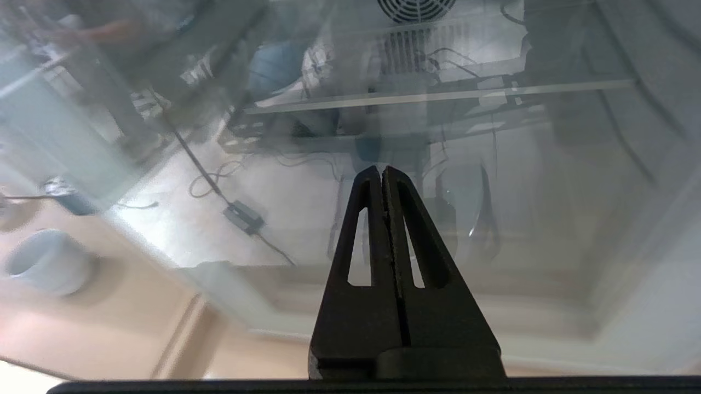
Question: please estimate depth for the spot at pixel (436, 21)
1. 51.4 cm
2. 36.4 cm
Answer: 2

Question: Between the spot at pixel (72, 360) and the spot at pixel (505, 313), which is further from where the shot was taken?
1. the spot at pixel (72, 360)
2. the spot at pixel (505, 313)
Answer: 1

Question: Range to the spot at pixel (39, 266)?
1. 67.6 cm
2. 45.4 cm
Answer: 2

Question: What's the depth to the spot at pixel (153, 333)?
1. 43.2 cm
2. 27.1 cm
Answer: 1

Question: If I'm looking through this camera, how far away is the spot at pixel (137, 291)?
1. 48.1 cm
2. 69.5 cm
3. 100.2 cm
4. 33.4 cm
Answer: 1

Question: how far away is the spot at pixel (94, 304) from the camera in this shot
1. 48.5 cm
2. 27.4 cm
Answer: 1

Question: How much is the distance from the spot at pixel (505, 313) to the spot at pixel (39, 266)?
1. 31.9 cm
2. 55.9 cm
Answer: 2

